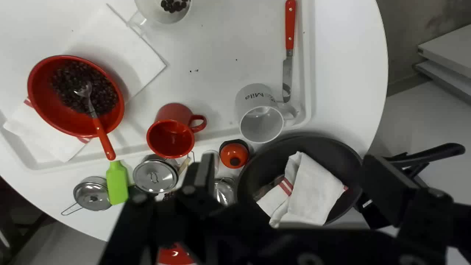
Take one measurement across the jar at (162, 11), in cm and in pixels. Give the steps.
True size ≈ 8.0 cm
Edges: (140, 11), (187, 11)
Apparent size = 187 - 140 = 47 px
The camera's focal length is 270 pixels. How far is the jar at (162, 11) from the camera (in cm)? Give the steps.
Depth = focal length · true size / apparent size = 270 · 8.0 / 47 = 46.0 cm
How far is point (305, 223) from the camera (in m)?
0.57
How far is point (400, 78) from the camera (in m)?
1.36
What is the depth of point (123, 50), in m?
0.49
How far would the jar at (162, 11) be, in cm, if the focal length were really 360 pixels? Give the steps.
Depth = focal length · true size / apparent size = 360 · 8.0 / 47 = 61.3 cm
